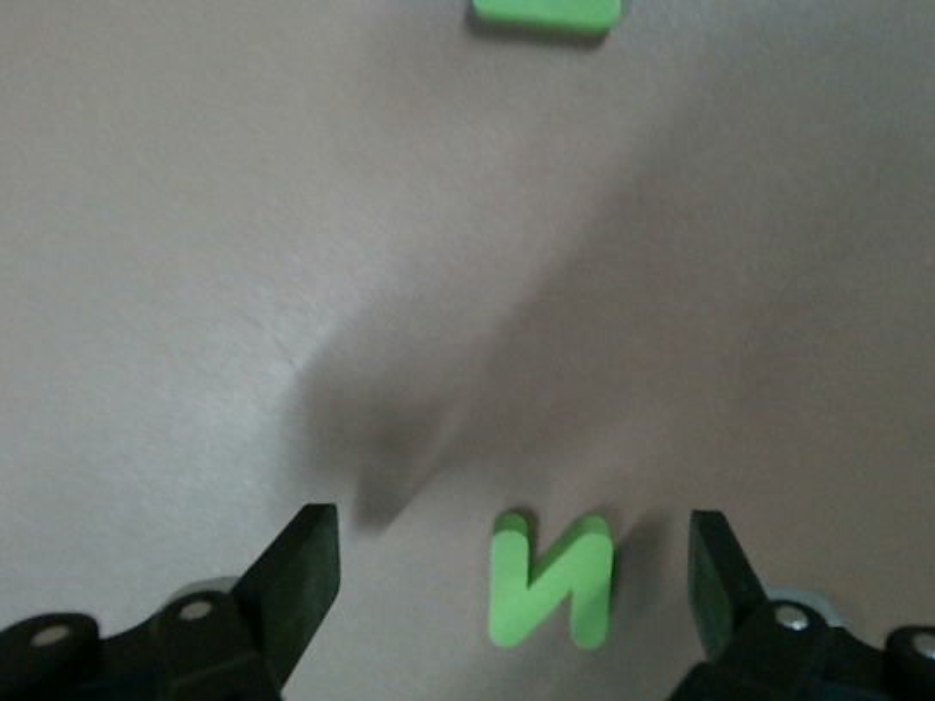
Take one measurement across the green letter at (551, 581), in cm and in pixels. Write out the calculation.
Actual size ≈ 2.9 cm
Endpoints: (490, 580), (609, 582)
Size in pixels = sqrt((609 - 490)^2 + (582 - 580)^2) = 119 px
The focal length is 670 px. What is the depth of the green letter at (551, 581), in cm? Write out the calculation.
Depth = focal length * actual size / size in pixels = 670 * 2.9 / 119 = 16.3 cm
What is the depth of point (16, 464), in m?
0.16
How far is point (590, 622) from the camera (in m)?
0.17
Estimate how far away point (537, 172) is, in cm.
15.6
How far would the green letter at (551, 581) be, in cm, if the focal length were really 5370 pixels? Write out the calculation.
Depth = focal length * actual size / size in pixels = 5370 * 2.9 / 119 = 130.9 cm
